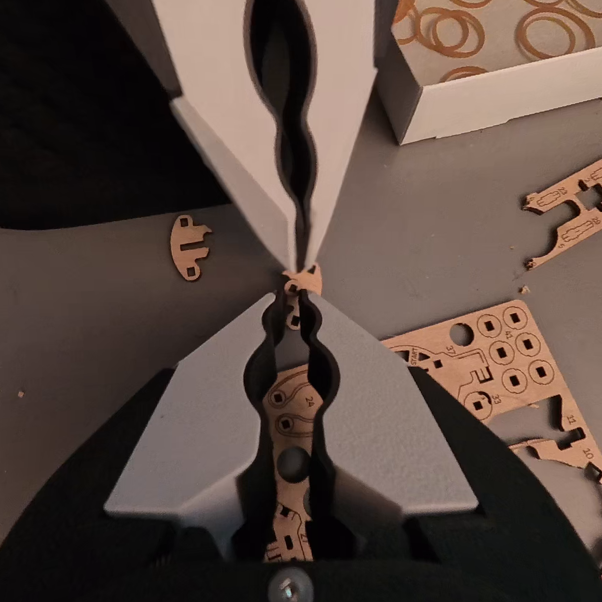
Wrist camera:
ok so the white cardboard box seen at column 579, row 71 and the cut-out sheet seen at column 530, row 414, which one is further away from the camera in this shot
the white cardboard box
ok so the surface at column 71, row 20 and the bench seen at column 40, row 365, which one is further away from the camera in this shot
the surface at column 71, row 20
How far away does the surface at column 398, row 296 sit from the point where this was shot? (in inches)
6.5 in
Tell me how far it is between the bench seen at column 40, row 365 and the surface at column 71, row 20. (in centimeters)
15.6 cm
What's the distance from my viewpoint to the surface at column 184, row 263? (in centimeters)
16.4 cm
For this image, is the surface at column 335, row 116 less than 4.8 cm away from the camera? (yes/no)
no
